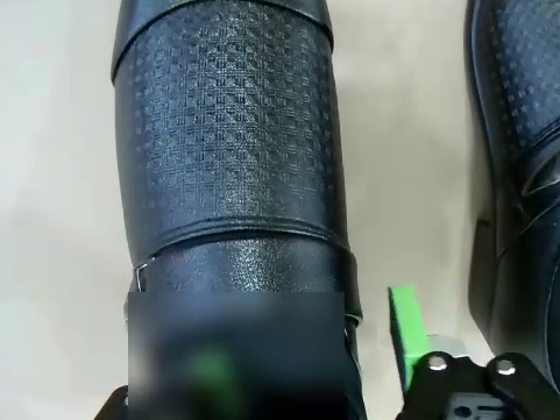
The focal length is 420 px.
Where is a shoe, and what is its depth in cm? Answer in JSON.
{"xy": [228, 134], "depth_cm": 11.5}
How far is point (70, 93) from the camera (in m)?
0.164
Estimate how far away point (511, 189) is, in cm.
15.7
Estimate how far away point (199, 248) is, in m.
0.108
